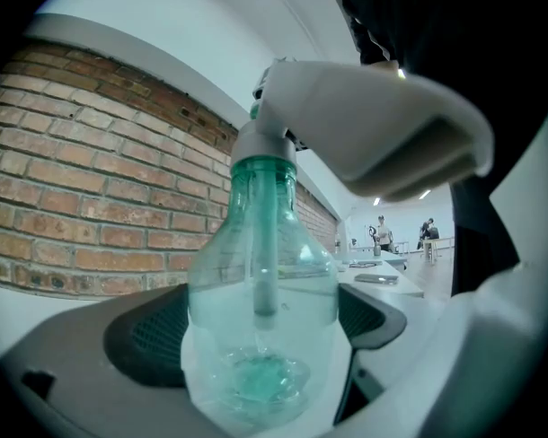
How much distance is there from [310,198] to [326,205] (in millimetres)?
502

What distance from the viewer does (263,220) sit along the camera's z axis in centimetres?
8.0

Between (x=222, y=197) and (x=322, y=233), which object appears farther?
(x=322, y=233)

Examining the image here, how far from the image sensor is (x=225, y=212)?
19.38 inches

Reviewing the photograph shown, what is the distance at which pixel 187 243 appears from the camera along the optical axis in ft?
1.164

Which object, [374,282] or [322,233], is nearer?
[374,282]

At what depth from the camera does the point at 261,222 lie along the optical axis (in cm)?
8.0

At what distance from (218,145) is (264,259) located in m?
0.580

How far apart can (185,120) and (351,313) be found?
0.628m

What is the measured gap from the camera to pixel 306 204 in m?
1.299

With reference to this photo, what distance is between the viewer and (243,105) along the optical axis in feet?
1.440

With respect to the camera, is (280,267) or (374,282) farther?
(374,282)

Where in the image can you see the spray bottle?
(260, 323)

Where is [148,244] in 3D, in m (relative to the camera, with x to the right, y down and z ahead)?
(-0.315, 0.064, 0.263)

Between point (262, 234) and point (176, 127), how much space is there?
1.732ft

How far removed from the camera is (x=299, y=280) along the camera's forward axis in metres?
0.071

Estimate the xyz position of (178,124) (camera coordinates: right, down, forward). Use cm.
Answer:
(-32.5, -32.9, 34.9)

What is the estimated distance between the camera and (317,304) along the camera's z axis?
0.227 feet
